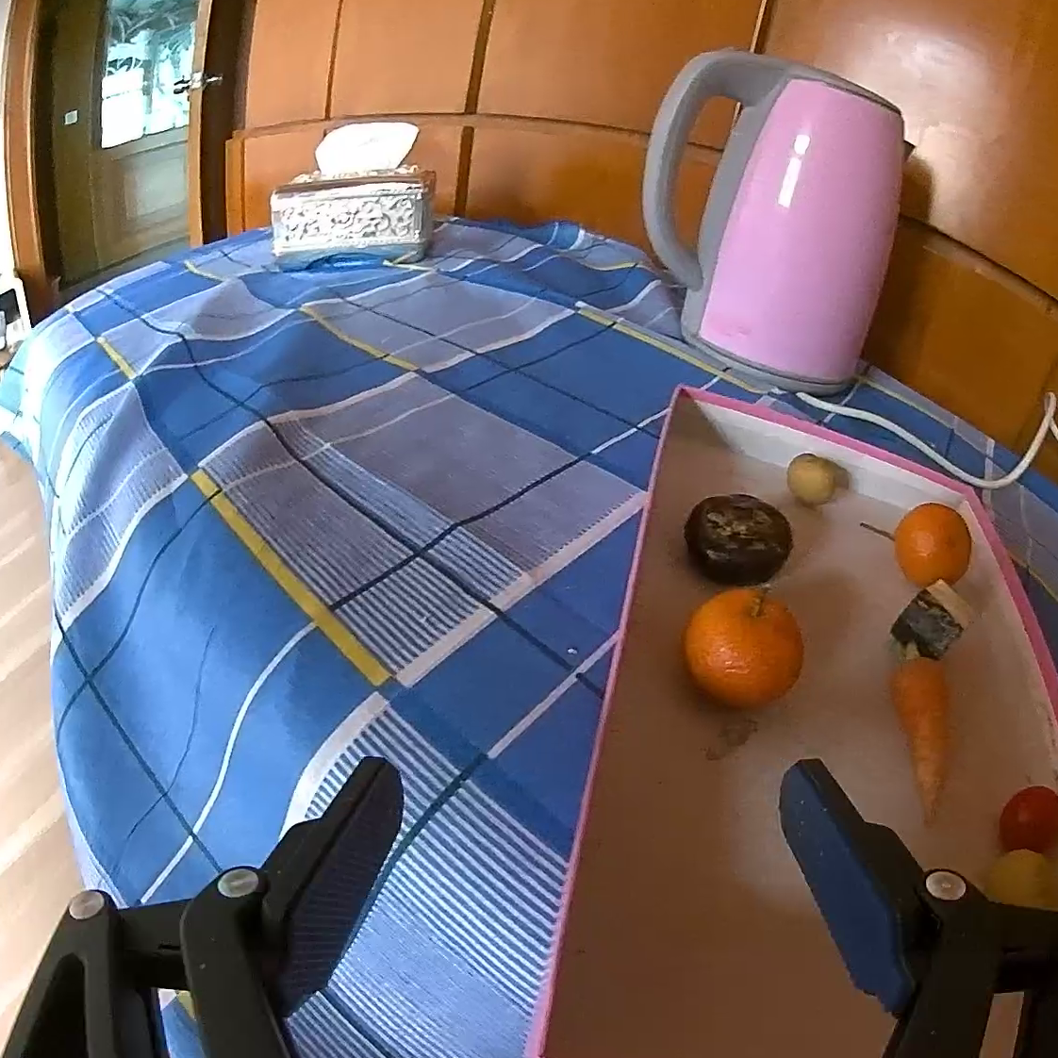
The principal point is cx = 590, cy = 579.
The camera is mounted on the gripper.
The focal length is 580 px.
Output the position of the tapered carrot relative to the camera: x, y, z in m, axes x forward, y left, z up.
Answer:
(0.186, -0.123, -0.035)
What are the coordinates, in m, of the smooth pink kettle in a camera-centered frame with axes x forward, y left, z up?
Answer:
(0.331, -0.133, 0.224)
